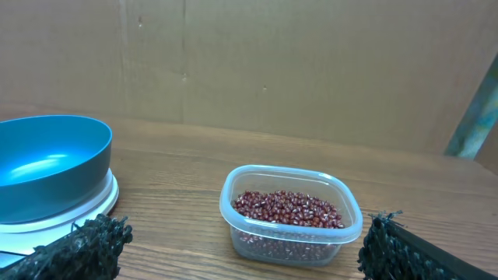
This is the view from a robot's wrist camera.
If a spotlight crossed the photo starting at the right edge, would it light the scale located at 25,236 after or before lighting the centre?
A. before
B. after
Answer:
B. after
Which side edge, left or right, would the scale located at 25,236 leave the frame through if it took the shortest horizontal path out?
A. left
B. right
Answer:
A. left
